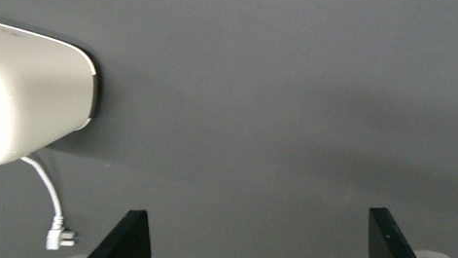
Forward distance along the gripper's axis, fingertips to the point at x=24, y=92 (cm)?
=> 26 cm
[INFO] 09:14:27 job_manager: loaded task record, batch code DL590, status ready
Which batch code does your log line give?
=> The batch code in the log line is DL590.
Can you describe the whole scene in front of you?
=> I see a plain grey surface with a smooth white object partly in view at the left edge. Below it is a white cable ending in a plug. Two dark gripper fingers show along the bottom edge, and the rest of the surface is empty apart from soft shadows.
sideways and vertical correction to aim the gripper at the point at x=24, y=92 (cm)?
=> left: 28 cm, up: 4 cm
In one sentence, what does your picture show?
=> It shows a grey surface with part of a smooth white object and a white cable with a plug on the left, and two dark gripper fingers at the bottom.
